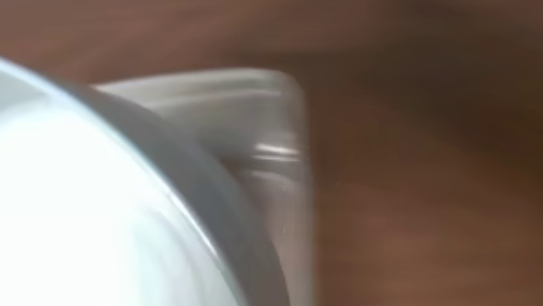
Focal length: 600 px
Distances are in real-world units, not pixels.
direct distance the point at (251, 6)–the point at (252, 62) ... 5.0 cm
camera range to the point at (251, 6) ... 48.1 cm
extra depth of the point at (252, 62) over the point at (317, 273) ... 7.6 cm
